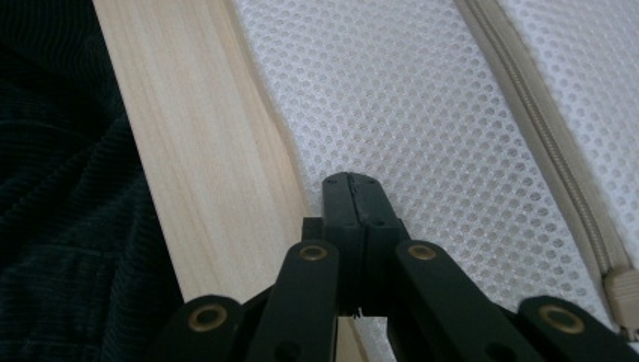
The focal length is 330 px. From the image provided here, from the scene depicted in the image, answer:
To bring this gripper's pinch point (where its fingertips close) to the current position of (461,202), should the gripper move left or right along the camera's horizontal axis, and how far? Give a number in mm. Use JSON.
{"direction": "right", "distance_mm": 33}

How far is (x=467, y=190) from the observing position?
95mm

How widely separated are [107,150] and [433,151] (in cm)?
13.6

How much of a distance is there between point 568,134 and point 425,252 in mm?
76

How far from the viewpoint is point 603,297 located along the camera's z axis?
89 millimetres

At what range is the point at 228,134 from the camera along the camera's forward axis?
120mm

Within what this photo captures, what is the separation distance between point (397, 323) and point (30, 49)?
0.657 feet

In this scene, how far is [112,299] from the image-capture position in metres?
0.133

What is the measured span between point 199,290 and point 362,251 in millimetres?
69

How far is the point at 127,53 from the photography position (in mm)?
127

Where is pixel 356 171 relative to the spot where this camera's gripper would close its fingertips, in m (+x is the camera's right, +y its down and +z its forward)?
(0.002, -0.009, -0.016)

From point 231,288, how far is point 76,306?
0.262 ft

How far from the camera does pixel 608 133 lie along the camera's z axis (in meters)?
0.106

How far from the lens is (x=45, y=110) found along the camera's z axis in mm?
150

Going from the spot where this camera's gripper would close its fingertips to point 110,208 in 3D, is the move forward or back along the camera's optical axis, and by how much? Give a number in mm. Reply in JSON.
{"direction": "forward", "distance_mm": 34}

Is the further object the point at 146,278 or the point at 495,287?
the point at 146,278

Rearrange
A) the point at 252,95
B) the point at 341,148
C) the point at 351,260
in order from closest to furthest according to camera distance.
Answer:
1. the point at 351,260
2. the point at 341,148
3. the point at 252,95

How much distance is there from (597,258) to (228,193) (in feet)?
0.398

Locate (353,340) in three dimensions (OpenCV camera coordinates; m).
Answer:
(0.010, 0.045, 0.093)

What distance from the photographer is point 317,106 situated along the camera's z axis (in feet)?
0.362

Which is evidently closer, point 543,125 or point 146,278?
point 543,125

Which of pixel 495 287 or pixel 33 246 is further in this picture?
pixel 33 246

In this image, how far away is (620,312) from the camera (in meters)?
0.087

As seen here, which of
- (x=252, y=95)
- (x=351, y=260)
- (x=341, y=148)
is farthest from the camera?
(x=252, y=95)

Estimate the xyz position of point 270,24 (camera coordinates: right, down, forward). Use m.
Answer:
(-0.018, -0.059, 0.123)

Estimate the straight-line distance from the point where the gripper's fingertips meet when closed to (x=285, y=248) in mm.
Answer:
26

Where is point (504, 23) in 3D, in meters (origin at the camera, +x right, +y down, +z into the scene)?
(0.064, -0.054, 0.112)
